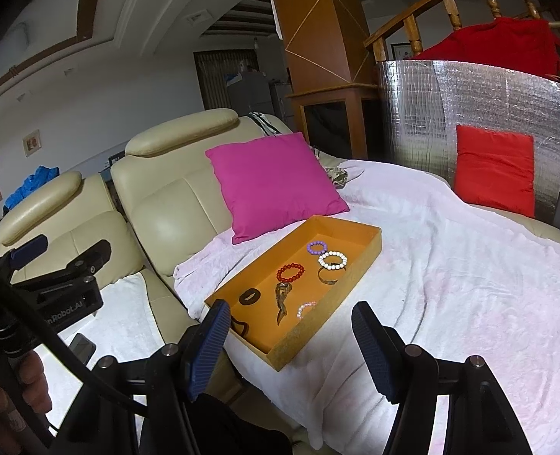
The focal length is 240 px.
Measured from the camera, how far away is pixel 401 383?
6.3 cm

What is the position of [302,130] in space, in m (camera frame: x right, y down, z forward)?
(0.125, -0.557, 1.266)

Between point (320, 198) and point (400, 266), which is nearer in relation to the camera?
point (400, 266)

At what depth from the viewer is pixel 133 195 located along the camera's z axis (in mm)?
757

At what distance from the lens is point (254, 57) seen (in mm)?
4408

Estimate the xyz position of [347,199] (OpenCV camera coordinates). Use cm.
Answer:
(25.7, -10.9, 86.6)

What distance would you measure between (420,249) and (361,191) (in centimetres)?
38.2

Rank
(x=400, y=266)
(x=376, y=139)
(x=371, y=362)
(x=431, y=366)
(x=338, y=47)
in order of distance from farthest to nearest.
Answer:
(x=376, y=139) → (x=338, y=47) → (x=400, y=266) → (x=371, y=362) → (x=431, y=366)

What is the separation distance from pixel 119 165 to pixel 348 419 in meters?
1.064

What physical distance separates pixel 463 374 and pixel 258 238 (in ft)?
2.179

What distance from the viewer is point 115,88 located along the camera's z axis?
9.225 ft

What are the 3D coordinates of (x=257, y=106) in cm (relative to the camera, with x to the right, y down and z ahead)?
(-46.3, -244.2, 430.3)

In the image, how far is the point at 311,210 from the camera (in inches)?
29.19

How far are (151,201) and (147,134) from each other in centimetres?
29.6

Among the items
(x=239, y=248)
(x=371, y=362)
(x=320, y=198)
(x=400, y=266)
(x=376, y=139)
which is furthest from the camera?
(x=376, y=139)

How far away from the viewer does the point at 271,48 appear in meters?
4.201

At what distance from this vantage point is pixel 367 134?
107.1 centimetres

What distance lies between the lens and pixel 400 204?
71.5 cm

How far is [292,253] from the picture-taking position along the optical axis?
59.2 centimetres

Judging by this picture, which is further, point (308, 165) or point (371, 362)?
point (308, 165)

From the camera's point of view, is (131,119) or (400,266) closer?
(400,266)

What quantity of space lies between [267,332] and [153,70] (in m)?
4.774

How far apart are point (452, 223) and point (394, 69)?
85.9cm
